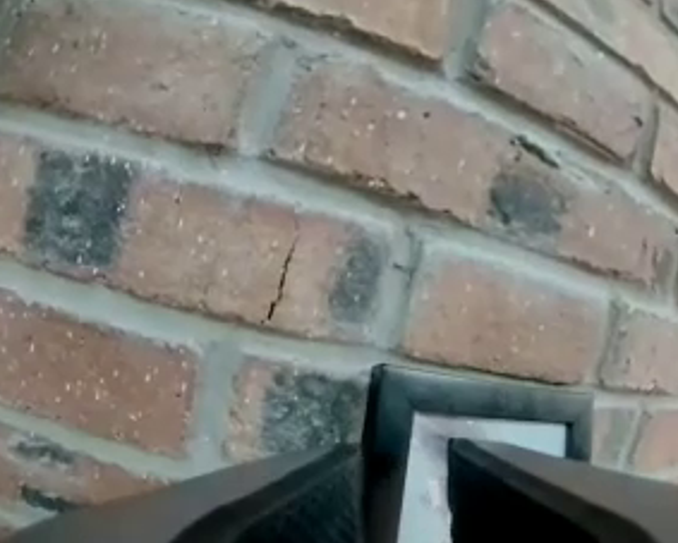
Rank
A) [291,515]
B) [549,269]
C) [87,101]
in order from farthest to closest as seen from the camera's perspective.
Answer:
[549,269]
[87,101]
[291,515]

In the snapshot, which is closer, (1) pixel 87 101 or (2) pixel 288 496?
(2) pixel 288 496

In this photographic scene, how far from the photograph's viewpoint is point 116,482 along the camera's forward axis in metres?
0.130

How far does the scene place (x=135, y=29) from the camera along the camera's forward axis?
113 millimetres

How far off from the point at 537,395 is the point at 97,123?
20.3cm

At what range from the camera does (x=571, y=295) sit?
14.8 cm

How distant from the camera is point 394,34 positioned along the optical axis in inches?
4.92

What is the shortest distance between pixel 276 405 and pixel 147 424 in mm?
51

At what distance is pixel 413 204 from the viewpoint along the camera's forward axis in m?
0.134

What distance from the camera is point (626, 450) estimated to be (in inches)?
6.58

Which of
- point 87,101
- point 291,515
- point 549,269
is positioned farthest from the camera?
point 549,269

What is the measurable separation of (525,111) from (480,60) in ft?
0.096

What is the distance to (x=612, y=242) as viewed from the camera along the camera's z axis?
148mm

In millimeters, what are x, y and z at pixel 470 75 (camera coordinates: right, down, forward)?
(51, -81, 130)

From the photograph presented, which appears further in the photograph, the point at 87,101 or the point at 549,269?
the point at 549,269

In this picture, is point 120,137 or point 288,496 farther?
point 120,137

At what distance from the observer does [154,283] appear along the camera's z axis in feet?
0.409

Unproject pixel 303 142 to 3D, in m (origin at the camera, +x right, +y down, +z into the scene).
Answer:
(-0.014, -0.046, 0.126)

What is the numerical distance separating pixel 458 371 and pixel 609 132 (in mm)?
140

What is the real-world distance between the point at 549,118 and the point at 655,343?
0.485 ft

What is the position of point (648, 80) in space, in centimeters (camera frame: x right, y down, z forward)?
(16.6, -11.0, 14.2)

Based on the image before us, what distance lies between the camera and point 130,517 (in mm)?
60

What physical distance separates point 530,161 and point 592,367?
112 millimetres
